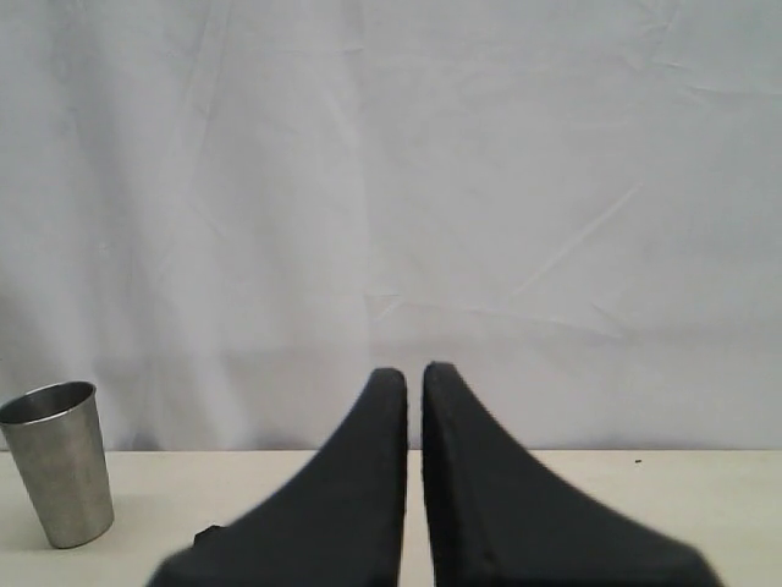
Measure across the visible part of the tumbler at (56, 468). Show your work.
Real size ≈ 16.1 cm
Endpoints: (45, 388), (68, 547)
Size in the image = sqrt((68 - 45)^2 + (547 - 388)^2) = 161 px
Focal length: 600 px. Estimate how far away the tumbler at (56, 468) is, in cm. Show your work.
Distance = focal length * real size / size in the image = 600 * 16.1 / 161 = 60.0 cm
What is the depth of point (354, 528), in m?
0.061
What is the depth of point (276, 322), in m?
0.705
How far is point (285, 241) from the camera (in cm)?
67.7
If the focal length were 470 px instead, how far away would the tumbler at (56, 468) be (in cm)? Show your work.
Distance = focal length * real size / size in the image = 470 * 16.1 / 161 = 47.0 cm
